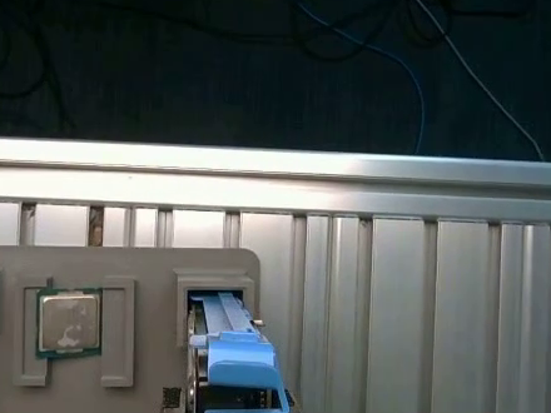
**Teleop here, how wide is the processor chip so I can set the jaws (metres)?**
0.032 m wide.

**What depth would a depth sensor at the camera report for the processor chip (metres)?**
I'd say 0.271 m.

